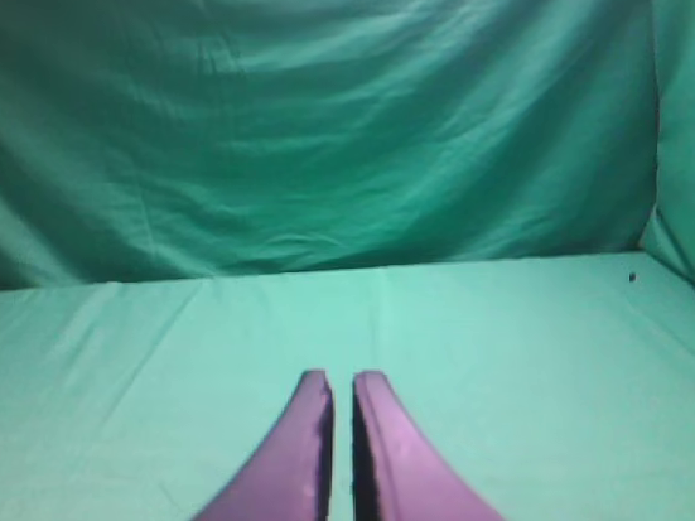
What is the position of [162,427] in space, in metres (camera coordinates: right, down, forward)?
(-0.154, 0.138, 0.524)

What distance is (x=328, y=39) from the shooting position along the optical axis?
2.244ft

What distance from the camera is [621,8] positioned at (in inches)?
25.36

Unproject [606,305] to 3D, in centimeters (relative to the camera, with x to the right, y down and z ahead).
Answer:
(25.1, 4.4, 60.9)

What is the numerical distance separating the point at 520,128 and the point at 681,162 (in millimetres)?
165

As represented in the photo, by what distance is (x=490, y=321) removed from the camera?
24.00 inches

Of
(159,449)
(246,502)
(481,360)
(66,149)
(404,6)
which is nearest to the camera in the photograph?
(246,502)

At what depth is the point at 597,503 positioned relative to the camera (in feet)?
1.299

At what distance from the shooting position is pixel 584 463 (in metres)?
0.427

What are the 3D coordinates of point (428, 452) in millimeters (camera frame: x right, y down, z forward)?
(11, 27, 88)

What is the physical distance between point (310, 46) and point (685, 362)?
0.486 m

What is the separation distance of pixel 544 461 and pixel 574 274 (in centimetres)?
29.3

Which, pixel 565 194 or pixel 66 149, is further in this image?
pixel 66 149

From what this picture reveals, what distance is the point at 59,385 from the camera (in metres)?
0.606

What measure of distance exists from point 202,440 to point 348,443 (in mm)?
424

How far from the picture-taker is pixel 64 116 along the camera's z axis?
762 mm

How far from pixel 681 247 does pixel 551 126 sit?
0.609ft

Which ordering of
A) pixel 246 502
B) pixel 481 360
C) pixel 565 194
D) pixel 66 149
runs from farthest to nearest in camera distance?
pixel 66 149, pixel 565 194, pixel 481 360, pixel 246 502

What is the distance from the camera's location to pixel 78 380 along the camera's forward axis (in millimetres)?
611

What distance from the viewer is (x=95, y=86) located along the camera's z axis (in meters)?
0.741

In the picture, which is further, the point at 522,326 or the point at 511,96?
the point at 511,96

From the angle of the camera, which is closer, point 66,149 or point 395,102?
point 395,102

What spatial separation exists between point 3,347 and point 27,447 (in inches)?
8.62
